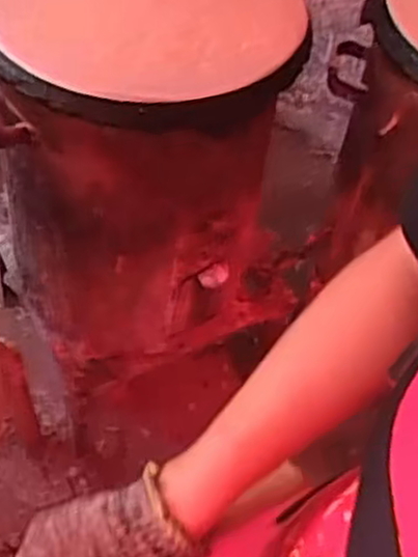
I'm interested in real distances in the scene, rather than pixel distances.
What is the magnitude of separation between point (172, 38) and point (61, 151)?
6.99 inches

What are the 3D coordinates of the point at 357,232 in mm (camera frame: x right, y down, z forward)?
(205, -66, 1145)

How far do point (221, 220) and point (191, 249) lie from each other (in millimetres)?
55

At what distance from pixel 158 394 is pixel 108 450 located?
14.4 cm

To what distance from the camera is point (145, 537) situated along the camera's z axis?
1.508 ft

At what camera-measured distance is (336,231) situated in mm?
1162

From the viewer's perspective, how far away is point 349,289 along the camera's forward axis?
49.2 cm

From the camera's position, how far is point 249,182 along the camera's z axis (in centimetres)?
102.6

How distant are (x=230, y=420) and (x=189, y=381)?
1.046 metres

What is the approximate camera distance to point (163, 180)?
90.5 centimetres

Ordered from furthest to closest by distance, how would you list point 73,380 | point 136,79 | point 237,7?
point 73,380 → point 237,7 → point 136,79

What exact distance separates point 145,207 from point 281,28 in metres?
0.258

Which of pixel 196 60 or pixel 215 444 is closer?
pixel 215 444

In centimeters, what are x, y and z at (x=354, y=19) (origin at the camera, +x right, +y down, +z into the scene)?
(32.3, -58.3, 178.3)

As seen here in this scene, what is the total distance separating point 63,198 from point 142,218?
0.100 metres

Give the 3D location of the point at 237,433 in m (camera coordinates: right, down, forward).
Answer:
(0.015, 0.090, 0.482)

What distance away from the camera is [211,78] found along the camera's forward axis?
0.830 metres

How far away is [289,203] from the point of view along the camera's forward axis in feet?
5.720

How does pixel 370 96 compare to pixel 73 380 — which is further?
pixel 73 380

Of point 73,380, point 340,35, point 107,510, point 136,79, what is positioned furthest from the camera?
point 340,35

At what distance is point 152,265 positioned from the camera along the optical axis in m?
1.019

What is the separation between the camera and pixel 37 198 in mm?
965

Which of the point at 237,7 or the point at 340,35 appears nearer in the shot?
the point at 237,7
